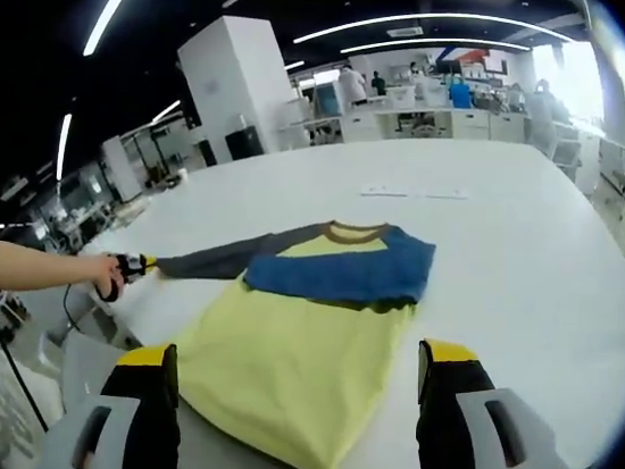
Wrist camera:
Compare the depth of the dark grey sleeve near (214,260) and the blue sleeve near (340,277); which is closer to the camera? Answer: The blue sleeve.
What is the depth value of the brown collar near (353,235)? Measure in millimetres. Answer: 476 millimetres.
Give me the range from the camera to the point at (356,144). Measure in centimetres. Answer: 108.2 centimetres.
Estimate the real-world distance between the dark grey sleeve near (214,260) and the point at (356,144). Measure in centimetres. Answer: 86.2 centimetres.
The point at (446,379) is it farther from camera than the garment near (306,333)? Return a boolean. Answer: False
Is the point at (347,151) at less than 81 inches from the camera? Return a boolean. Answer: True
